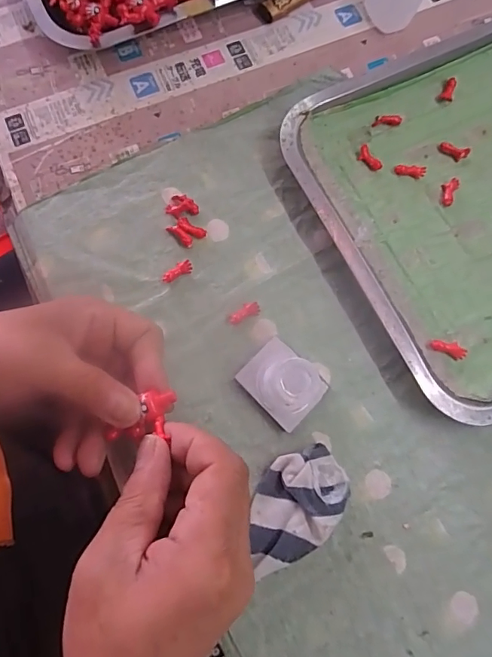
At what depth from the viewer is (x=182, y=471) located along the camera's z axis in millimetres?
249

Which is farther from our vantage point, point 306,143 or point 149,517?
point 306,143

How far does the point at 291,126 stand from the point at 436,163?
12.2cm

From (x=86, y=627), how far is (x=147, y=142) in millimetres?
302

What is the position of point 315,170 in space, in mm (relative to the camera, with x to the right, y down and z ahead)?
(51, -125, 346)

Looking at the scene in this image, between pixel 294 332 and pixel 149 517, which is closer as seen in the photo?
pixel 149 517

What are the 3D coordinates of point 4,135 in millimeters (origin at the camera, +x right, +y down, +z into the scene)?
(-188, -152, 324)

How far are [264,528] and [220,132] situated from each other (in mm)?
281

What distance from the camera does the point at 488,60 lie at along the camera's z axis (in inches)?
14.62

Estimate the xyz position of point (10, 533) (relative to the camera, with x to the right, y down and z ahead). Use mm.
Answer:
(-161, 134, 314)

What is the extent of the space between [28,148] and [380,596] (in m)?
0.39

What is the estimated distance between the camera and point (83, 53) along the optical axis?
0.34 m

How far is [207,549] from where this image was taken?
204mm

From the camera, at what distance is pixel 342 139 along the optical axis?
0.35 metres

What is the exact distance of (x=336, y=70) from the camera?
361 mm

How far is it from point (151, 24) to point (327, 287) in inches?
9.50

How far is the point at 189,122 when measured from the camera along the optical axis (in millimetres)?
344

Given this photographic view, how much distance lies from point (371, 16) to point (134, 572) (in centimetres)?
44.1

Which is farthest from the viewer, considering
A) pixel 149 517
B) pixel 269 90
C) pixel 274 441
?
pixel 269 90

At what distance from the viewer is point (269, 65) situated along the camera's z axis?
0.36 meters

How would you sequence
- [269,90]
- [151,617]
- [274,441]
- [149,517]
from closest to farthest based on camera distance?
[151,617] < [149,517] < [274,441] < [269,90]

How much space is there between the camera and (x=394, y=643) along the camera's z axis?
1.014ft
